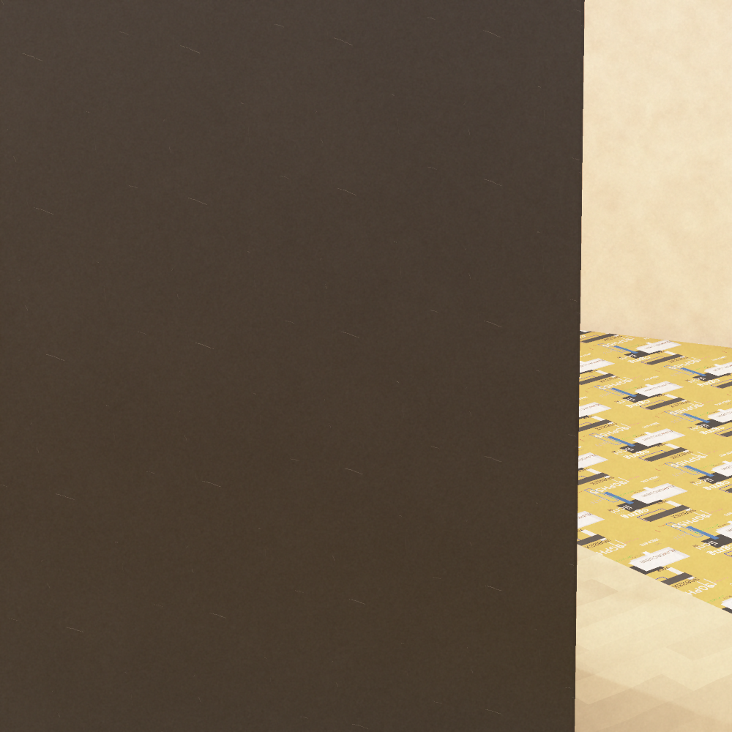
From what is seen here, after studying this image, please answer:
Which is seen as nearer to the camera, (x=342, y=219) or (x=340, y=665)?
(x=342, y=219)

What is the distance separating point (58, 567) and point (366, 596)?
6.73 inches

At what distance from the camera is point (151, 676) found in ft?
3.536

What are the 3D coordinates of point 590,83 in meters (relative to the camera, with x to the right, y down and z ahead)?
(0.463, -0.582, 4.026)

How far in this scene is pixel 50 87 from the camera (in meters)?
0.969

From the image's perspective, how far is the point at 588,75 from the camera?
4022mm

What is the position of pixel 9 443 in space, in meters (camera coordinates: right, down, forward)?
(-0.187, 0.041, 1.022)

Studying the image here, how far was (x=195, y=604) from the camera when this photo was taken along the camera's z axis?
106.9cm

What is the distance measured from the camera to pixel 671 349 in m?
4.056

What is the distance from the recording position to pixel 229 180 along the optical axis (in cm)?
100.0

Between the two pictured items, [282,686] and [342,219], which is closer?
[342,219]

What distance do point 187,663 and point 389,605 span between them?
117 millimetres

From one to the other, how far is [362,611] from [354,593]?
1.2cm

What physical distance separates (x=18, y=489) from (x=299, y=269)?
18.8 centimetres

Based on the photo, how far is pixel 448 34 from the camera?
0.998 metres

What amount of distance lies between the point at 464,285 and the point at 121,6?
0.233 meters

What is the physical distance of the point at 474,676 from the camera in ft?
3.659

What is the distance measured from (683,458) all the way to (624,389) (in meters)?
0.384

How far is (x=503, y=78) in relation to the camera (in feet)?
3.317

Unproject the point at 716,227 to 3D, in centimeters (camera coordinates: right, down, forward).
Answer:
(71.8, -28.4, 399.8)
